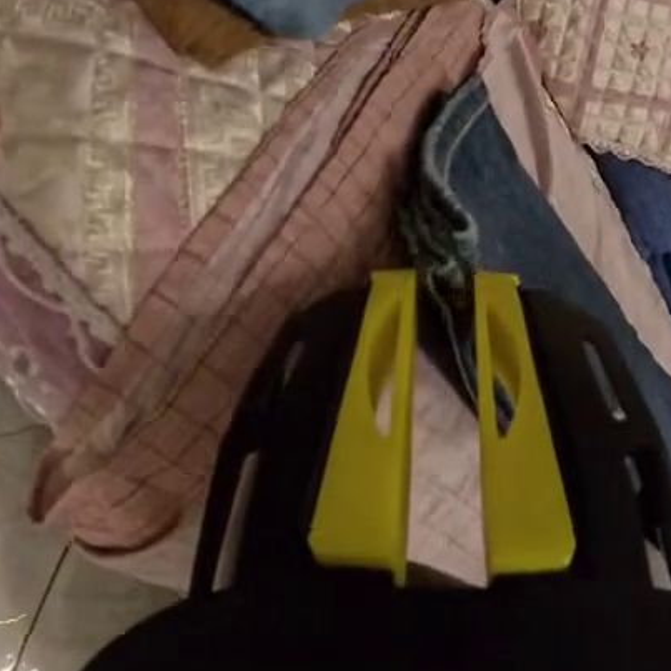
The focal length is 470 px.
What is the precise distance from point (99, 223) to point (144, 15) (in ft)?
0.668

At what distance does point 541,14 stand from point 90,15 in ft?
3.693

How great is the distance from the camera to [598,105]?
42.46 inches

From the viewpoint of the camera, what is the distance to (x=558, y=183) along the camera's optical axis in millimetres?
891

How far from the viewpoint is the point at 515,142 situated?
78.2 centimetres

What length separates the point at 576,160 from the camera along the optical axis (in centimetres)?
109.0

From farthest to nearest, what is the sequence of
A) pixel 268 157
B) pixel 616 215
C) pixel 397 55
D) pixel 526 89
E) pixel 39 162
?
1. pixel 616 215
2. pixel 526 89
3. pixel 397 55
4. pixel 268 157
5. pixel 39 162

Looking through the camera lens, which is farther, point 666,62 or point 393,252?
point 666,62

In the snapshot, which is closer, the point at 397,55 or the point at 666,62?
the point at 397,55

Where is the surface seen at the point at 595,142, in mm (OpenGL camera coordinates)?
(755, 572, -1162)

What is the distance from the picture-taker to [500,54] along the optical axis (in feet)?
2.859

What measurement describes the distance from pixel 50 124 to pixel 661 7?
1406mm

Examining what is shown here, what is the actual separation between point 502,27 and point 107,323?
1073 mm

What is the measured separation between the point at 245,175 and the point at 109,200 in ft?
0.411

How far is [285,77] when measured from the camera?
0.464 m

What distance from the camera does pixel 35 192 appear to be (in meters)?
0.316

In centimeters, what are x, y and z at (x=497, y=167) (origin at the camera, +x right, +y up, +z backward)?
(23.0, 24.5, -62.5)

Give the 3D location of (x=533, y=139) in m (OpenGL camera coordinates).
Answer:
(0.400, 0.408, -0.853)

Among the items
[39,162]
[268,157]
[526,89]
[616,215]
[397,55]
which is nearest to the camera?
[39,162]

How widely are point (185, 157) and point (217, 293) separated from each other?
4.87 inches

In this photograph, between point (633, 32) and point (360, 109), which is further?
point (633, 32)

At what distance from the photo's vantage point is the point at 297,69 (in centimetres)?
47.8

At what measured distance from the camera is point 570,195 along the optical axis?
93.4 centimetres
